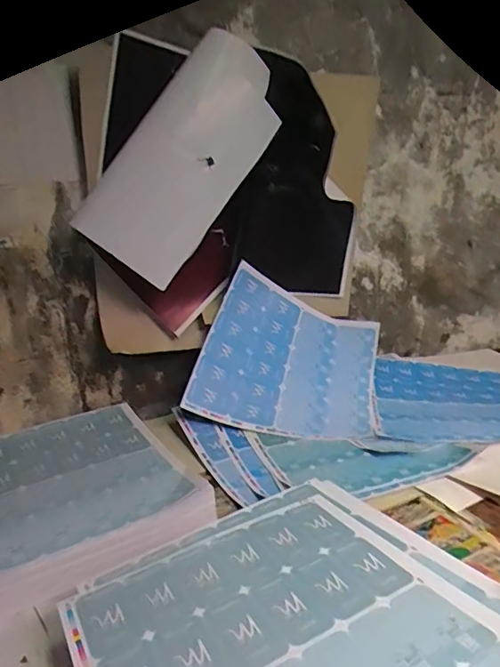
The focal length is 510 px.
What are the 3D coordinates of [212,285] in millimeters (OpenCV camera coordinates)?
(-80, -101, 1083)

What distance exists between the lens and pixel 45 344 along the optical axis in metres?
1.054

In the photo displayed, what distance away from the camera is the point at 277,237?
114.0 cm

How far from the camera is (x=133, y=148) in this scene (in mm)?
904

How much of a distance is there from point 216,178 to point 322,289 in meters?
0.402

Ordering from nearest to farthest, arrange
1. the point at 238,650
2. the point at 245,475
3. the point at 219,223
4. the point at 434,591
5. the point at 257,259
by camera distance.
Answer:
the point at 238,650 < the point at 434,591 < the point at 245,475 < the point at 219,223 < the point at 257,259

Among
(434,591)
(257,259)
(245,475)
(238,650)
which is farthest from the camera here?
(257,259)

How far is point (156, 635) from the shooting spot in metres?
0.517

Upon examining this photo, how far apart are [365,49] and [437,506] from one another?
969mm

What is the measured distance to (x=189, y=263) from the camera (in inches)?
39.48

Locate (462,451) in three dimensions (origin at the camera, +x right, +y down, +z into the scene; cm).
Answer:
(37.4, 20.8, 90.3)

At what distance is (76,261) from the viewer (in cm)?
99.2

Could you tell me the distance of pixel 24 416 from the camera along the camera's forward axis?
3.518 feet

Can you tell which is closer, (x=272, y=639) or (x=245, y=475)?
(x=272, y=639)

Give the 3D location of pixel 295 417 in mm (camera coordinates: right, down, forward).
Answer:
(94, 172, 1049)

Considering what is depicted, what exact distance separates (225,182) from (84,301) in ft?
1.249

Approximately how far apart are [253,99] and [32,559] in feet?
2.788

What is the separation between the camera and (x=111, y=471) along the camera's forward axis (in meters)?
0.845

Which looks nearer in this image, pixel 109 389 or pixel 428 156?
pixel 109 389

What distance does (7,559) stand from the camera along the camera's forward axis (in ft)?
2.146

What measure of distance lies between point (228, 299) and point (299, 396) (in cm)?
26.0

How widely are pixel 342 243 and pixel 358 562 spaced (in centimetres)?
78.0

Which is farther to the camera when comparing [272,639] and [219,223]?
[219,223]
